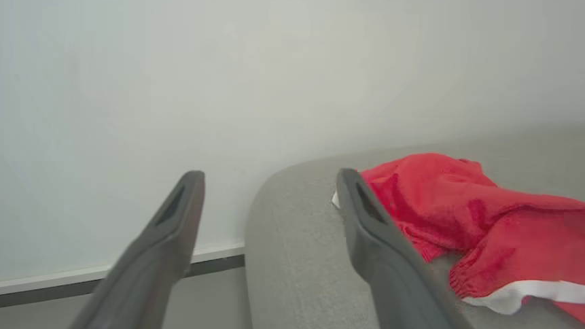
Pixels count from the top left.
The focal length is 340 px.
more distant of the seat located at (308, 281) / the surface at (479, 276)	seat located at (308, 281)
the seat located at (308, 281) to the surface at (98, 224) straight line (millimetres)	473
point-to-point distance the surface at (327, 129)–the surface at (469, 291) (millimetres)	401
